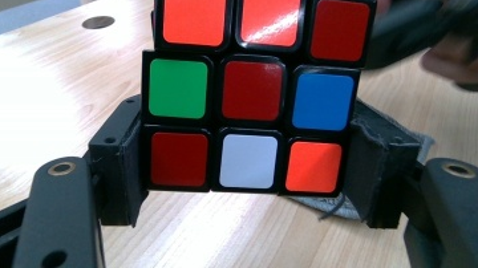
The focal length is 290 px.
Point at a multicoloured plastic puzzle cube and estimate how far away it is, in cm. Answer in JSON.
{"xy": [254, 63], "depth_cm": 7.8}
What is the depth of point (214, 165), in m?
0.084
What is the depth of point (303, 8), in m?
0.076
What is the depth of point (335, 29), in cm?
7.7
